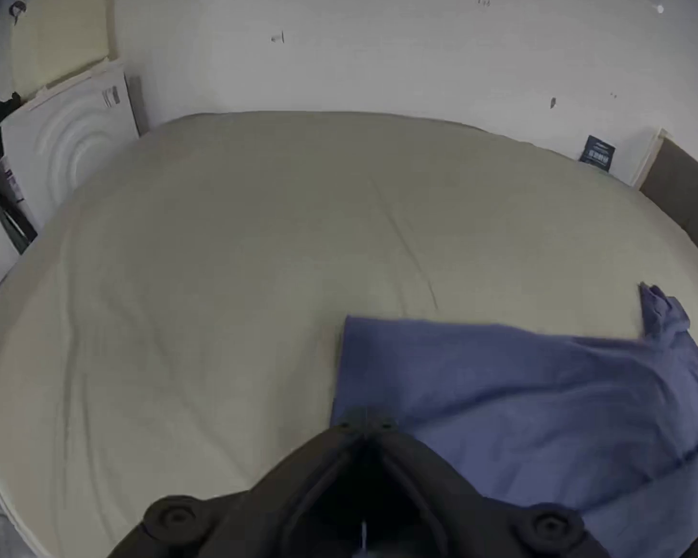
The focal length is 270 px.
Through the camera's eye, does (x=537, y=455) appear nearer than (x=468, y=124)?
Yes

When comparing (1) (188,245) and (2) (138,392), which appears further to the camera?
(1) (188,245)

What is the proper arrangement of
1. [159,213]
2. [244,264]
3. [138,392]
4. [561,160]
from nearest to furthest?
[138,392], [244,264], [159,213], [561,160]

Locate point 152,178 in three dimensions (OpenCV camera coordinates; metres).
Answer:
(-0.406, -0.212, 0.448)

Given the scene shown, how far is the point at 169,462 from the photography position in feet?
0.489

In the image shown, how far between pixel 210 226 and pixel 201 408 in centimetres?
23.5

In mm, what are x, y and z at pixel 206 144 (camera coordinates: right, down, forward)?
(-349, -330, 559)

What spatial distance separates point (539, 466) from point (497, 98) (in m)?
1.031

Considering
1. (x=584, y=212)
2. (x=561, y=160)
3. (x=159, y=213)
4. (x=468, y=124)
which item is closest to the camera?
(x=159, y=213)

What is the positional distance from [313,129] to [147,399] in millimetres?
644

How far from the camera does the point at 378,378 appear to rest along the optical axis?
0.196 metres

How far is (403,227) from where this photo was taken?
330 millimetres

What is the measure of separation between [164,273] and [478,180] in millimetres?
518

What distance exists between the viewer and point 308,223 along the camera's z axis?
0.330m

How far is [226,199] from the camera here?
0.372 m

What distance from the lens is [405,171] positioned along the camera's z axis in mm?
446

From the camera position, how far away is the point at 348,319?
0.767 feet

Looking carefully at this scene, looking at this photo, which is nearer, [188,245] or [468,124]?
[188,245]

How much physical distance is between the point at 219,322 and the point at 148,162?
570 mm

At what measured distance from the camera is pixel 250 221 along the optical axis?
333 millimetres

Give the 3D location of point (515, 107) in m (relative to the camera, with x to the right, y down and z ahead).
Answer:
(0.571, -0.621, 0.722)

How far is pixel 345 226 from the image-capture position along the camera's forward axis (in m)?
0.328

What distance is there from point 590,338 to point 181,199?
0.596m
